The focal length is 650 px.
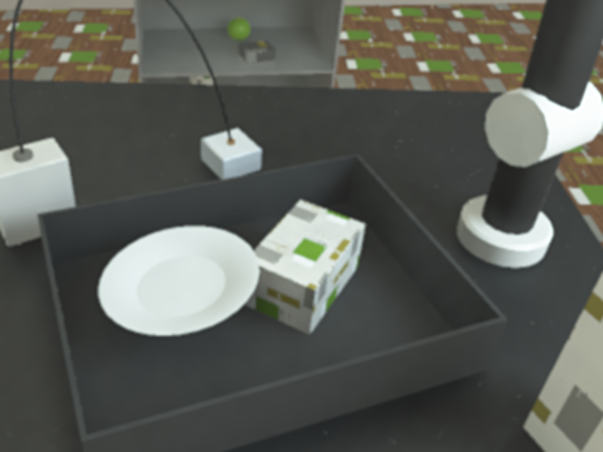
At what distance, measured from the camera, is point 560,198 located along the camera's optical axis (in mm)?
936

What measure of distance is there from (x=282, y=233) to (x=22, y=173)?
0.995ft

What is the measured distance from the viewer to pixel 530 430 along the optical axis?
62.9 cm

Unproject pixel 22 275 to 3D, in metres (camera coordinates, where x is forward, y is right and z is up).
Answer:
(0.728, -0.322, -0.057)

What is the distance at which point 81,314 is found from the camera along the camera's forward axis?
2.254 feet

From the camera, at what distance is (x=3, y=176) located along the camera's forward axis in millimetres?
704

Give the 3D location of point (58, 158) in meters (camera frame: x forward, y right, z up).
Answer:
(0.737, -0.283, 0.079)

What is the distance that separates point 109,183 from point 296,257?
1.096ft

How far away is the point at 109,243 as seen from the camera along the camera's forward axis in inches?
29.94

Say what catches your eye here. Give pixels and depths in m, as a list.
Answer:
- plate (178, 281): 0.670 m

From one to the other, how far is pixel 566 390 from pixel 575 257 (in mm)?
303

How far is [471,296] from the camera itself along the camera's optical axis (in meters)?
0.677

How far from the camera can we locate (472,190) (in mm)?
934

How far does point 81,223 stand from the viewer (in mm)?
726
